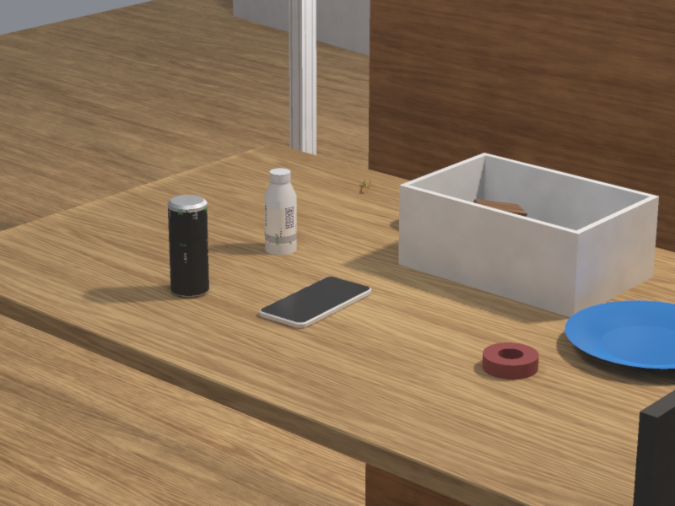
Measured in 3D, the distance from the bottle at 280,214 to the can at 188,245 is twenty-one centimetres.
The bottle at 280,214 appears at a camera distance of two hundred fifty centimetres.
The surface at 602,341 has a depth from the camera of two hundred twenty-three centimetres.
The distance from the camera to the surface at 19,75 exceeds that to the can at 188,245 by four hundred thirty-eight centimetres.
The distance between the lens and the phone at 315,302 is two hundred thirty-four centimetres.
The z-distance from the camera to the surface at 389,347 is two hundred twenty-two centimetres.
